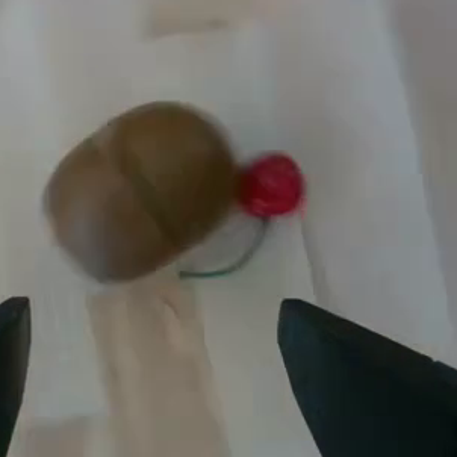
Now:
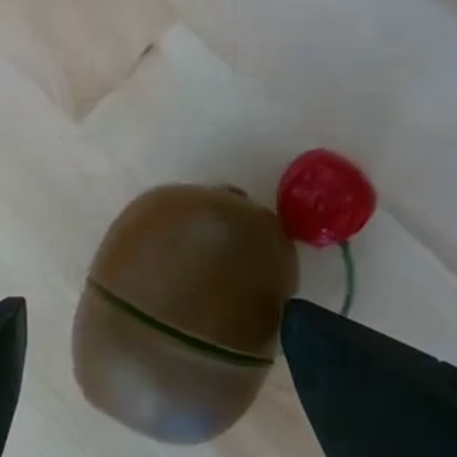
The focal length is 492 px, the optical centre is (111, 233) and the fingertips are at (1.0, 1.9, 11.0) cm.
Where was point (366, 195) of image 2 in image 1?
[297, 197]
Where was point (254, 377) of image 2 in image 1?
[169, 253]
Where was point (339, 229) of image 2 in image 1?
[270, 206]
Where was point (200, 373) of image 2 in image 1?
[140, 224]
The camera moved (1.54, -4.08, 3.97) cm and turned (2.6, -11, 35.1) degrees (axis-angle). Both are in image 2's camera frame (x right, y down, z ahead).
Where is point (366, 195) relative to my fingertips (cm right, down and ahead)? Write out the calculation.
Match in image 1: (297, 197)
Lens distortion: small
Corrected for the turn = (297, 197) rotated by (-2.6, 11, -35.1) degrees = (352, 78)
Disparity in y = 78 - 195 = -117 px
Pixels from centre = 78 - 233 = -155 px
Depth = (focal length × move down - pixels from centre × move ahead) / disparity = (492 × (-4.08) - (-155) × 3.97) / (-117) = (-2007.36 - (-615.35)) / (-117) = -1392.01 / (-117) = 11.9 cm
Right of the camera = (x - centre x) × depth / focal length = (366 - 111) × 11.9 / 492 = 6.2 cm
Down from the camera = (y - centre y) × depth / focal length = (195 - 233) × 11.9 / 492 = -0.9 cm
Offset = (right, down, depth) - fingertips = (6.2, -0.9, 11.9) - (1.0, 1.9, 11.0) = (5.2, -2.8, 0.9) cm
Between the fingers? no
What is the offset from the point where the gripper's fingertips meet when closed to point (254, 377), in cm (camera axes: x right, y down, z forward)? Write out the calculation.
Match in image 1: (169, 253)
Lens distortion: small
Corrected for the turn = (169, 253) rotated by (-2.6, 11, -35.1) degrees = (270, 208)
Disparity in y = 208 - 377 = -169 px
Pixels from centre = 208 - 233 = -25 px
Depth = (focal length × move down - pixels from centre × move ahead) / disparity = (492 × (-4.08) - (-25) × 3.97) / (-169) = (-2007.36 - (-99.25)) / (-169) = -1908.11 / (-169) = 11.3 cm
Right of the camera = (x - centre x) × depth / focal length = (254 - 111) × 11.3 / 492 = 3.3 cm
Down from the camera = (y - centre y) × depth / focal length = (377 - 233) × 11.3 / 492 = 3.3 cm
Offset = (right, down, depth) - fingertips = (3.3, 3.3, 11.3) - (1.0, 1.9, 11.0) = (2.3, 1.4, 0.3) cm
Between the fingers? maybe
